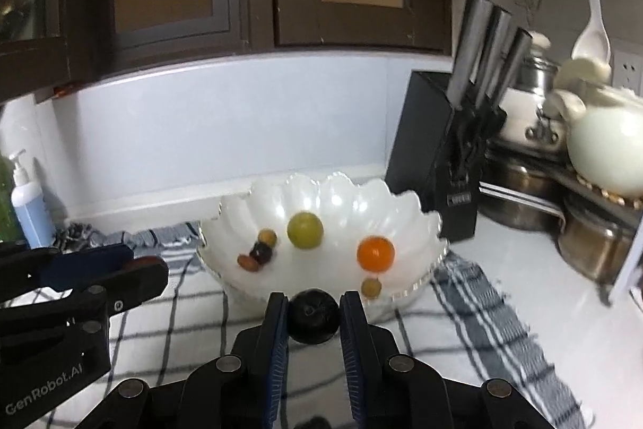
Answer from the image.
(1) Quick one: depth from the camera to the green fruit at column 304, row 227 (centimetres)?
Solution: 41.6cm
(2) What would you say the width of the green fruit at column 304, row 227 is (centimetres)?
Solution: 4.6cm
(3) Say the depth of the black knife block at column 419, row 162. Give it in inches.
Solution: 16.7in
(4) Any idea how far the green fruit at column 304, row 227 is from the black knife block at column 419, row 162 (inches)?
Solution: 7.0in
